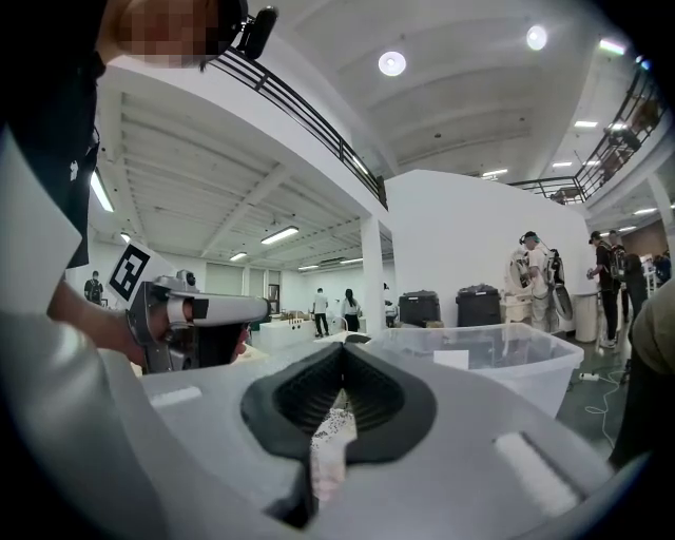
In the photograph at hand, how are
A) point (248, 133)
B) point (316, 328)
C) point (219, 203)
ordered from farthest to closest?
point (316, 328)
point (219, 203)
point (248, 133)

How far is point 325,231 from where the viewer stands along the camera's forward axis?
363.9 cm

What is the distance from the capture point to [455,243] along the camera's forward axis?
2.467 metres

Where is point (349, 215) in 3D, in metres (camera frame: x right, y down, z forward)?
(0.176, -0.984, 3.037)

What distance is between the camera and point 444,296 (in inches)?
96.66

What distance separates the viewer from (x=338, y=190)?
6.140 feet

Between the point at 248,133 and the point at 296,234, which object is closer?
the point at 248,133

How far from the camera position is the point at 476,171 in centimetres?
505.8

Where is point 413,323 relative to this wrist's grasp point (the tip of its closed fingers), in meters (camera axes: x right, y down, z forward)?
(0.837, 0.600, 1.544)

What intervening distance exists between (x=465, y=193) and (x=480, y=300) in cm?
207.5

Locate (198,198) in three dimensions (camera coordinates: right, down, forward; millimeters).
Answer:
(-2302, -1087, 1959)

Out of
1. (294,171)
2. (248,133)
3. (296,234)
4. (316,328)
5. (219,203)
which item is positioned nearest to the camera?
(248,133)

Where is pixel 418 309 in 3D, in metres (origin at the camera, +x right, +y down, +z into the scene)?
(1.079, 0.612, 2.044)

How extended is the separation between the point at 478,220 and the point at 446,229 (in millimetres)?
608

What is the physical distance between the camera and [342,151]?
7.570 feet

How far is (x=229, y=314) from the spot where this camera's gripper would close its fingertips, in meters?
0.103

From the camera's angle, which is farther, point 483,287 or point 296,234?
point 296,234

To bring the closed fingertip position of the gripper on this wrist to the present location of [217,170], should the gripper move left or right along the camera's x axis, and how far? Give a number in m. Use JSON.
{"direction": "left", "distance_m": 1.556}

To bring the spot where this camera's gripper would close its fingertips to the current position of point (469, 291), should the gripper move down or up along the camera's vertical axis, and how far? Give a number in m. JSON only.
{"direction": "down", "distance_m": 0.283}

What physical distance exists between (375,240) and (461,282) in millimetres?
1652

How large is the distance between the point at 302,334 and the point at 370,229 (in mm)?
3589

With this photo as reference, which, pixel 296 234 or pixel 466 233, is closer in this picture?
pixel 466 233

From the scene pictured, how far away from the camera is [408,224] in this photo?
300.9 cm

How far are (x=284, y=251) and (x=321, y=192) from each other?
2715 mm

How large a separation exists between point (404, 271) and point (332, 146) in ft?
8.342

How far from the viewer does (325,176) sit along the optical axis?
1.624 metres

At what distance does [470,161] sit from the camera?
4689 mm
